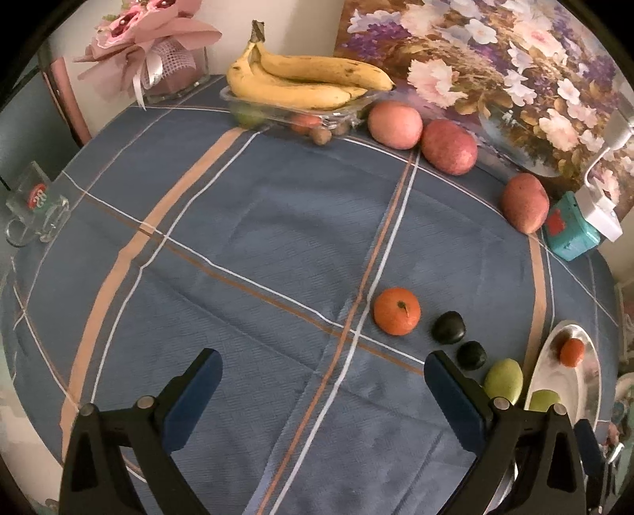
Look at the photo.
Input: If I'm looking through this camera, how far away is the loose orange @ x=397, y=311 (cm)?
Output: about 16.6 cm
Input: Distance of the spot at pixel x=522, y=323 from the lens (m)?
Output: about 0.192 m
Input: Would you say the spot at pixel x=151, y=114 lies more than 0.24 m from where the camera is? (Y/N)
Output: Y
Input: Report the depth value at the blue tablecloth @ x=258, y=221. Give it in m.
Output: about 0.213 m
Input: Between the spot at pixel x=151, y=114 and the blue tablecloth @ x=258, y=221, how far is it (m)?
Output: about 0.377 m
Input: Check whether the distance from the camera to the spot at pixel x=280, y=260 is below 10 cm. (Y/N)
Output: N
